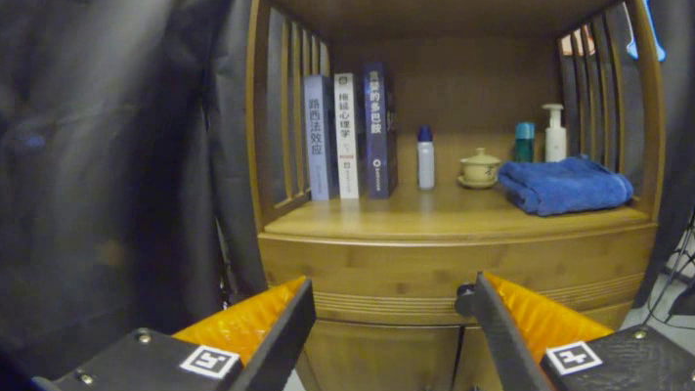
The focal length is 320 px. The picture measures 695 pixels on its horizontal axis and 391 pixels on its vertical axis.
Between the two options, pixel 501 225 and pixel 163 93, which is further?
pixel 163 93

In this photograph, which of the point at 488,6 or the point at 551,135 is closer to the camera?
the point at 488,6

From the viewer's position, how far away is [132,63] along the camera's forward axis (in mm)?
486

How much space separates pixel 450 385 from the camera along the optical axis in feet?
1.388

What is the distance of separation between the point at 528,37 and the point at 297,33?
0.505 m

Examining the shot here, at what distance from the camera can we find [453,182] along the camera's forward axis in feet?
2.187

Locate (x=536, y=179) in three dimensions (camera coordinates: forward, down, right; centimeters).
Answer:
(39.2, -2.0, 26.2)

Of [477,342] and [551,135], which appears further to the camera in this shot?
[551,135]

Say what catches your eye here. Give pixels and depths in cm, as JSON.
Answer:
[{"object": "countertop", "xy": [439, 211], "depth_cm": 45.6}, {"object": "lidded cup", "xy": [479, 168], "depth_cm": 56.6}, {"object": "teal container", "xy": [524, 141], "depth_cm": 54.3}, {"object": "folded blue towel", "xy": [564, 185], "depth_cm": 36.2}, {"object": "cabinet", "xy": [449, 255], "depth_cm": 34.8}, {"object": "drawer", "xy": [390, 284], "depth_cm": 37.6}]

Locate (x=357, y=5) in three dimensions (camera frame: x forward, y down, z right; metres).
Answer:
(0.442, -0.357, 0.004)

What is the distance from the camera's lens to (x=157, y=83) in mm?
572

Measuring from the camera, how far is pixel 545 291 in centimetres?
33.3

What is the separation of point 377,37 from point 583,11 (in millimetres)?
439

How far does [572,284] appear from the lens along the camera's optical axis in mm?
323

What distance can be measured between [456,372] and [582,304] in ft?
0.735

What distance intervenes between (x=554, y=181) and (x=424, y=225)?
0.196m

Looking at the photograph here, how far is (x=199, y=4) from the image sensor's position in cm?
62.0

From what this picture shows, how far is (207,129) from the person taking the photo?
0.784m
